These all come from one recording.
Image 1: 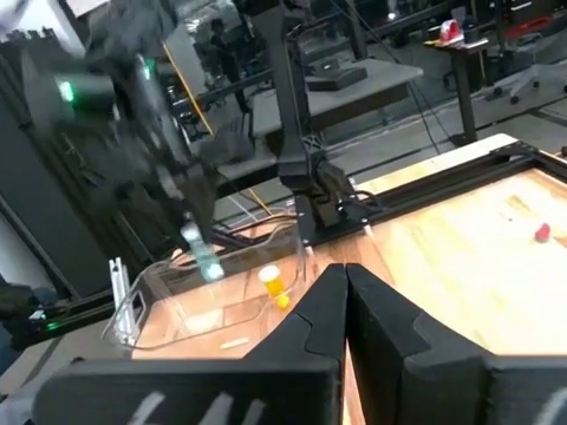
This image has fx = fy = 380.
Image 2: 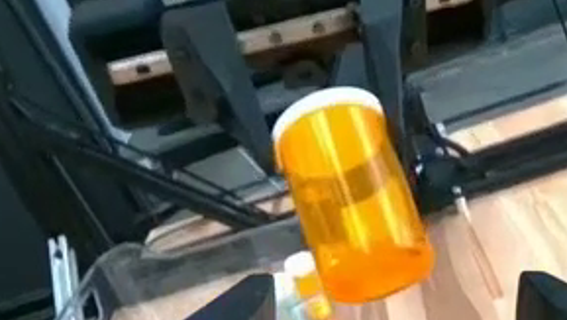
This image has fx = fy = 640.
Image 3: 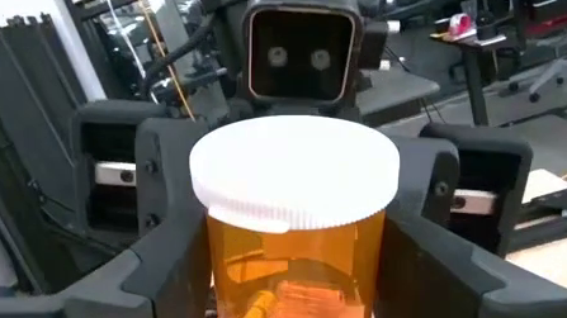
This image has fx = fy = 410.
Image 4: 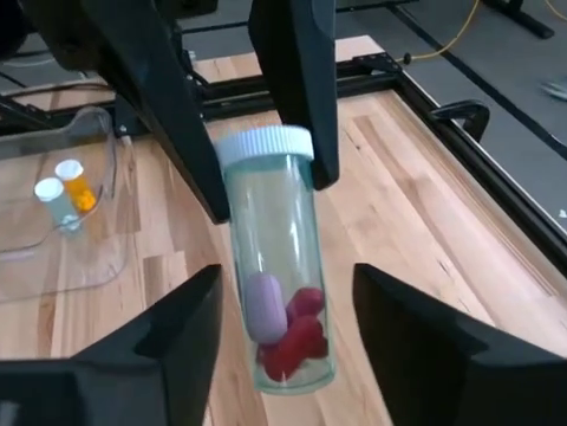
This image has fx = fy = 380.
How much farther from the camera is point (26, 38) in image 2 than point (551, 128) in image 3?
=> 0.55 m
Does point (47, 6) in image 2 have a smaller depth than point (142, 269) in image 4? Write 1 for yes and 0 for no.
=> 0
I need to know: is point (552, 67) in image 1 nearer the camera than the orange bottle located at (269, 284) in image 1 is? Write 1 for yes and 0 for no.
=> 0
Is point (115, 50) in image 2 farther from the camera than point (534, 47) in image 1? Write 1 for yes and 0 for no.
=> 0
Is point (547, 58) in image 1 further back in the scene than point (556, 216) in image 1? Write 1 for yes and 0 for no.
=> 1
